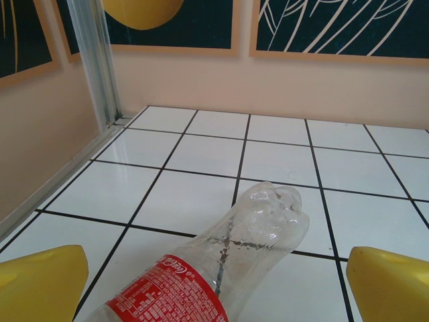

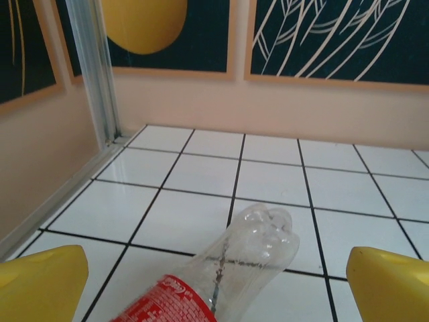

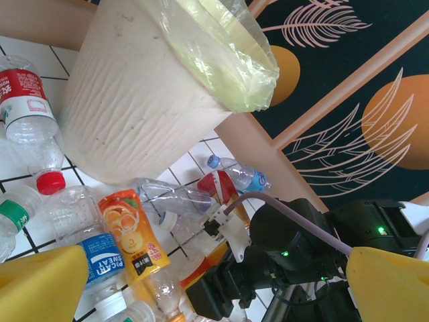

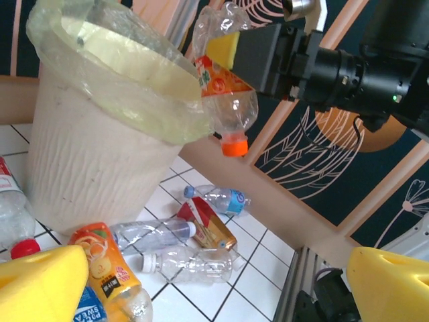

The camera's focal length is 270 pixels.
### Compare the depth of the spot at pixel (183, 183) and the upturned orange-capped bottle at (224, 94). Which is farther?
The more distant is the spot at pixel (183, 183).

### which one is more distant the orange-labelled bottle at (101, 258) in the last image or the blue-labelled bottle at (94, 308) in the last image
the orange-labelled bottle

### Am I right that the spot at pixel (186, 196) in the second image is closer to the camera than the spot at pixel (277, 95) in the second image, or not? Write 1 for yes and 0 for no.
1

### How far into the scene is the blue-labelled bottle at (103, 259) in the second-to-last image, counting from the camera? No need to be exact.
Around 0.30 metres.

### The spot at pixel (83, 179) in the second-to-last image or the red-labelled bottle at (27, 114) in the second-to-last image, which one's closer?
The red-labelled bottle at (27, 114) in the second-to-last image is closer to the camera.

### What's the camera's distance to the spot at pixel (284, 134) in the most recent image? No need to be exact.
I'd estimate 0.80 metres.

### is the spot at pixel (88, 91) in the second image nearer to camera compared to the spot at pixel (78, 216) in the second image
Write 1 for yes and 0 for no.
0

